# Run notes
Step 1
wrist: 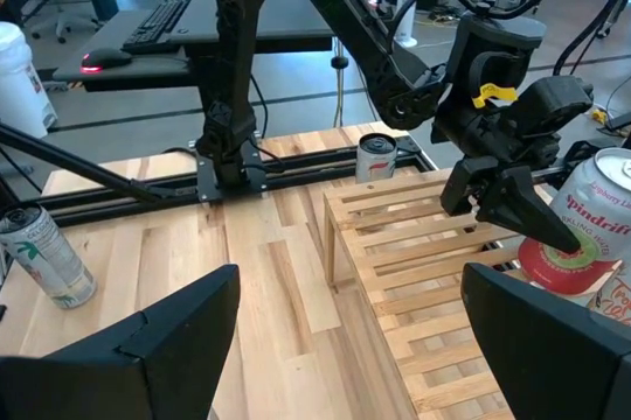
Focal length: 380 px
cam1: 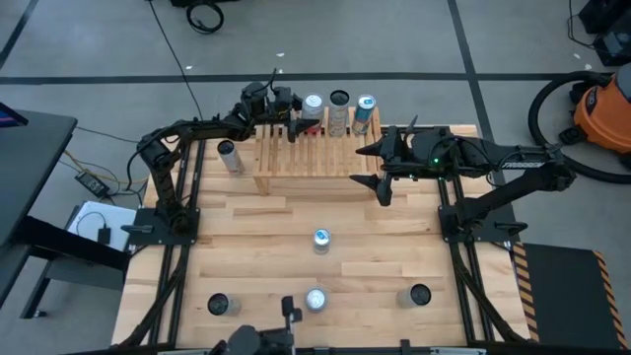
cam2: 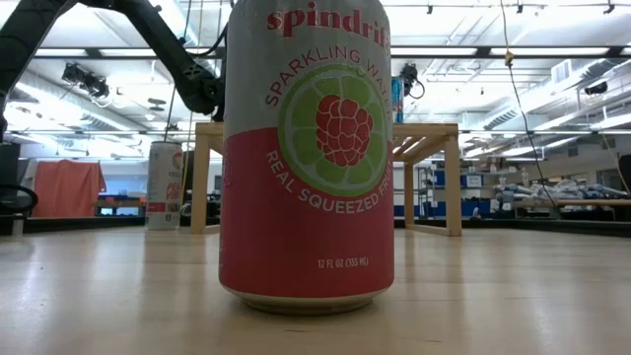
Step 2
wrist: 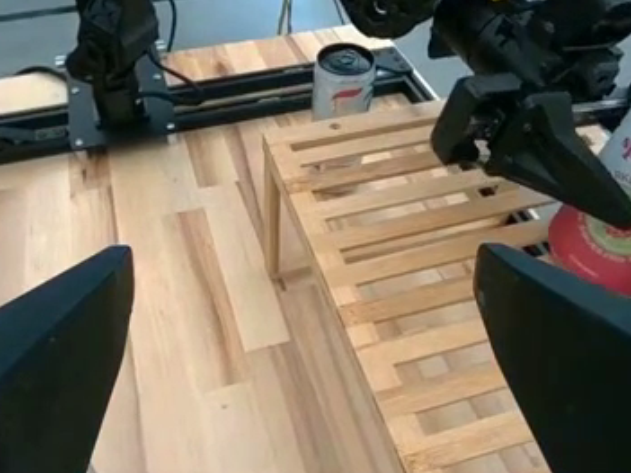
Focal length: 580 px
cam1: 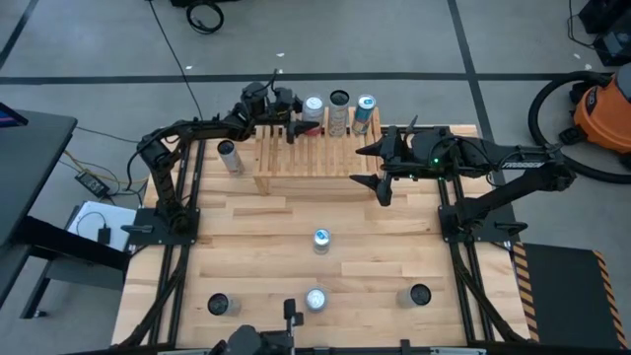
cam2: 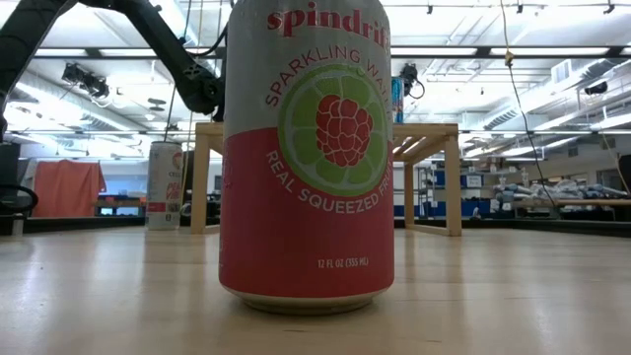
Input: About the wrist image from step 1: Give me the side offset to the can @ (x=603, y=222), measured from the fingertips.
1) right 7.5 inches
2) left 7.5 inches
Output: 1
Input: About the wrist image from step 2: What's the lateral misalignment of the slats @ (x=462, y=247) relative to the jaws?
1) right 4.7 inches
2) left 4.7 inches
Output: 1
